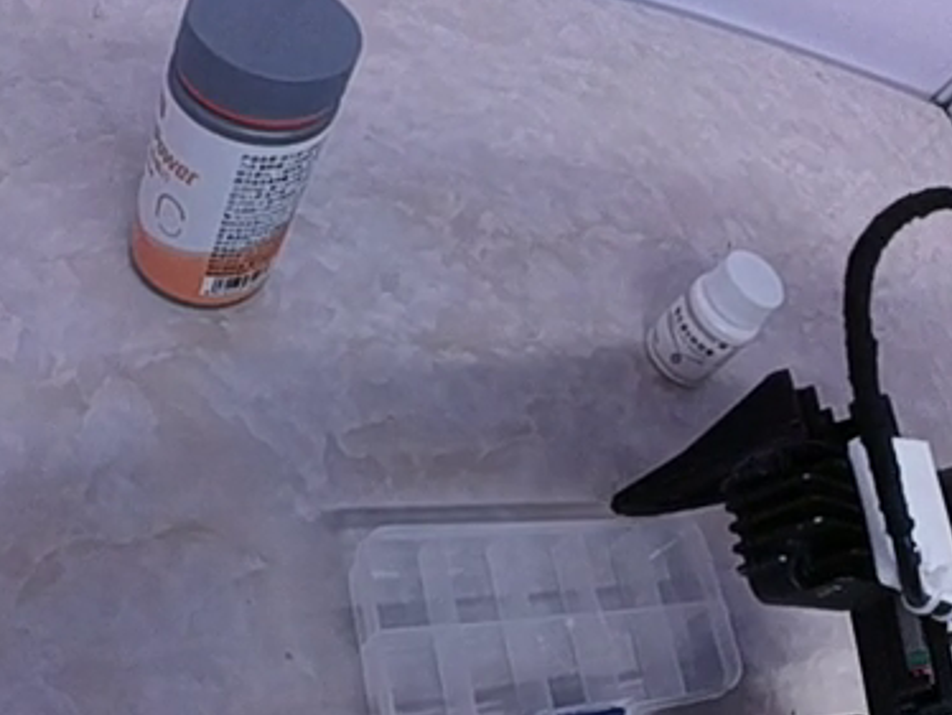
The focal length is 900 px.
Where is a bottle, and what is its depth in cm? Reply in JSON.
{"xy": [726, 306], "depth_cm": 34.5}
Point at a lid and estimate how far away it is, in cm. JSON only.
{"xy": [268, 47], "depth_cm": 21.7}
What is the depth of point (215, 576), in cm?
25.8
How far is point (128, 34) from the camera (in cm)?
34.1
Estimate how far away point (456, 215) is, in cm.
37.2
